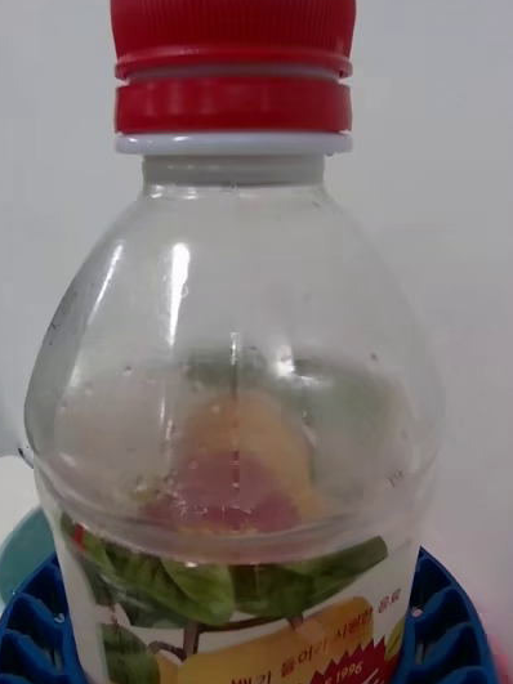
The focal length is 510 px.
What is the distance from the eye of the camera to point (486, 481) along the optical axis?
25.1 cm

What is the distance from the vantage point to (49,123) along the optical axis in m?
0.466

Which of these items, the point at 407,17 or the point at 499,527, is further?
the point at 499,527

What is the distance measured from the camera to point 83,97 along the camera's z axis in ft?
1.361

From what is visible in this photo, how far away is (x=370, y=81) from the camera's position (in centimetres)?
23.9

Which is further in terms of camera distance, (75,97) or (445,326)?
(75,97)

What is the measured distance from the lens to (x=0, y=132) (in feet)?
1.812

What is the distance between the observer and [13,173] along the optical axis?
0.558 meters

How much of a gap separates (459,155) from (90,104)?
31.1cm

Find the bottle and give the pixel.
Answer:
[232,470]

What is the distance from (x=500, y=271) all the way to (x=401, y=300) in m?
0.049

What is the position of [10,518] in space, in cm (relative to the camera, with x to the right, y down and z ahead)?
(-35.6, 25.6, 70.2)

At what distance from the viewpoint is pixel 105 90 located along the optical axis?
39.0 cm

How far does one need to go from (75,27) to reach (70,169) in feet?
0.371

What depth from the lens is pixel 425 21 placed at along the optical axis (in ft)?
0.707

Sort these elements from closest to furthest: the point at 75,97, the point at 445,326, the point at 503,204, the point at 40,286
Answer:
the point at 503,204 < the point at 445,326 < the point at 75,97 < the point at 40,286

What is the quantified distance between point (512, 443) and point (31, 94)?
1.630ft

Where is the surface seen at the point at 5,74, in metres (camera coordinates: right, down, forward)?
(-0.249, -0.266, 0.502)
